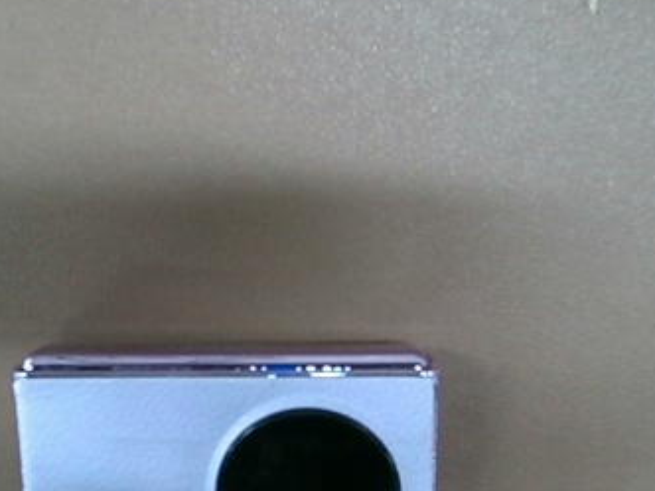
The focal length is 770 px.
Prompt: Let me know the depth of point (x=208, y=81). Round it. Reply in plain English.
Response: The distance from the camera to point (x=208, y=81) is 13cm.

Prompt: Find the real distance, not the image one, between point (x=216, y=196) and point (x=563, y=399). Round it. Reply in plain English.
Response: Measured point to point, point (x=216, y=196) and point (x=563, y=399) are 7cm apart.

Prompt: How far away from the viewer does point (x=216, y=196) sit? Round it. Reply in plain English.
Response: The camera's distance to point (x=216, y=196) comes out to 14cm.

Prompt: Give the depth of point (x=413, y=338) relative to the camera. Round it. Reply in plain English.
Response: The image puts point (x=413, y=338) at a depth of 14cm.

Prompt: Point (x=592, y=286) from point (x=186, y=411), distance? Round it. Reply in plain English.
Response: As the crow flies, point (x=592, y=286) to point (x=186, y=411) is 8cm.

Prompt: What's the depth to point (x=186, y=411)? Round it. Reply in plain English.
Response: From where the picture was taken, point (x=186, y=411) is about 13cm away.

